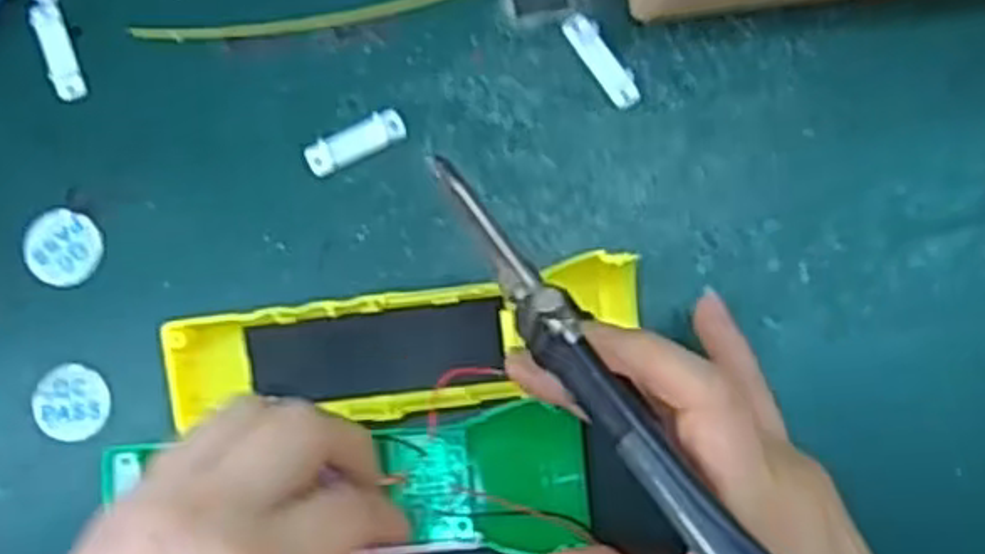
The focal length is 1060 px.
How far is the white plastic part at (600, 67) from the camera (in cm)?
39.0
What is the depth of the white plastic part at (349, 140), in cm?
39.1
